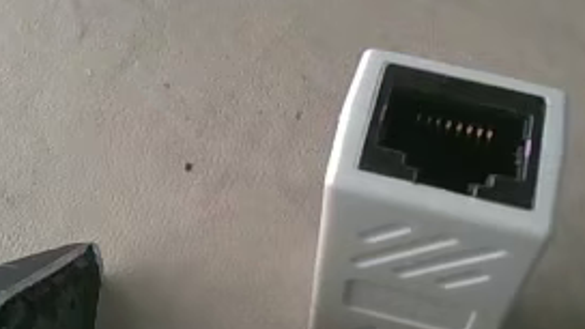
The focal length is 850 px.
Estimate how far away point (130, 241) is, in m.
0.107
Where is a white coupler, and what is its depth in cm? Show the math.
Position in the image: (439, 224)
Opposite edges: (323, 199), (543, 251)
Apparent size = √((543 - 323)² + (251 - 199)²) = 226 px
Real size ≈ 2.0 cm
Distance from the camera = focal length · real size / apparent size = 850 · 2.0 / 226 = 7.5 cm
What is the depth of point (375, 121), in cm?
8.1
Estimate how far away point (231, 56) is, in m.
0.125
